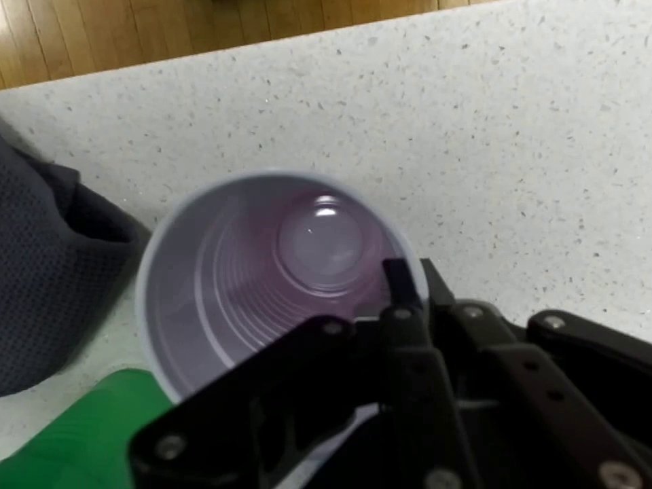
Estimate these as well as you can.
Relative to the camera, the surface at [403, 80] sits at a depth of 9.3in.
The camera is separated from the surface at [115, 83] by 9.9in.
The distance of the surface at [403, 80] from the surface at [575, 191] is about 4.0in.
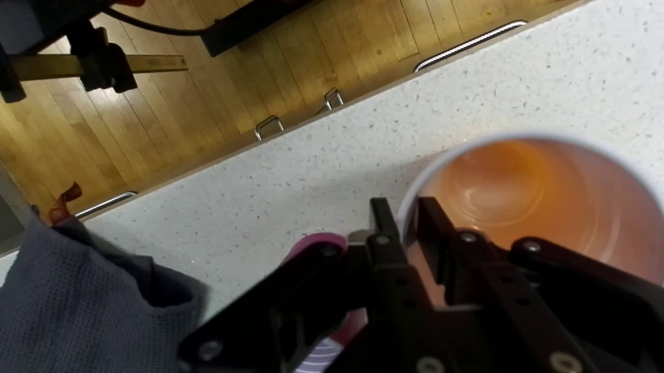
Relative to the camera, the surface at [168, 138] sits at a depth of 49.3in.
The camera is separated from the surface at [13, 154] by 53.3in.
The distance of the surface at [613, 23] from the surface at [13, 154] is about 67.9in.
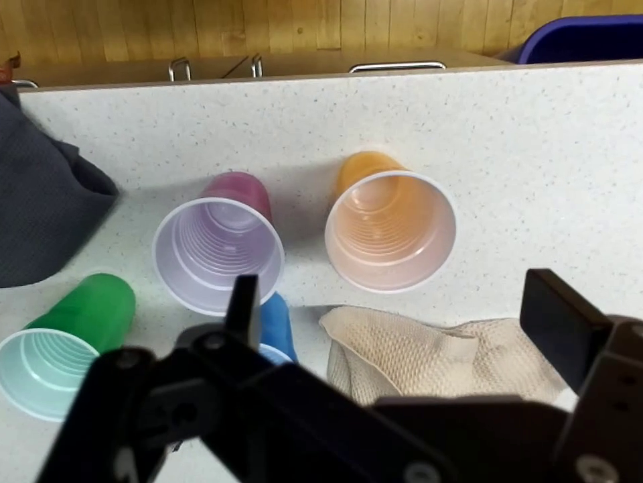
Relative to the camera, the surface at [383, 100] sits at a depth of 16.2in.
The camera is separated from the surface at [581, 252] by 18.8in.
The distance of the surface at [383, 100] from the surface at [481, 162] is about 4.1in.
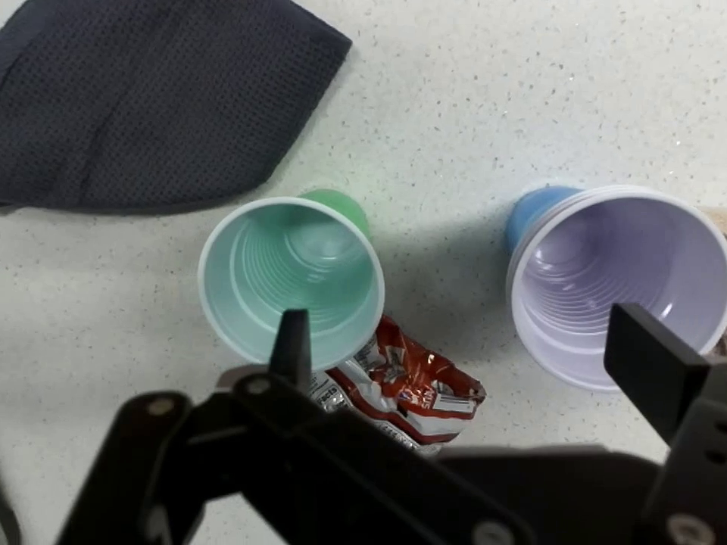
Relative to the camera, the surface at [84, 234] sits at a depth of 15.6in.
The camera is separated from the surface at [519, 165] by 14.0in.
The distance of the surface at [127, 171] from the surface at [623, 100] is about 11.8in.
